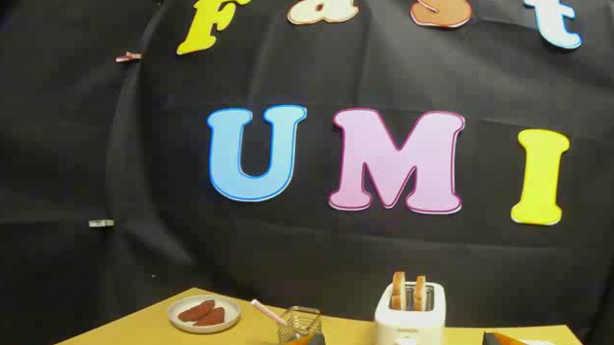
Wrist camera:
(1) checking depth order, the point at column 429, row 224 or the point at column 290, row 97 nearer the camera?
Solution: the point at column 429, row 224
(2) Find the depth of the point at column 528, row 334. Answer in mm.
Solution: 507 millimetres
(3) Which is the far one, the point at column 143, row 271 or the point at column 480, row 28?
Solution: the point at column 143, row 271
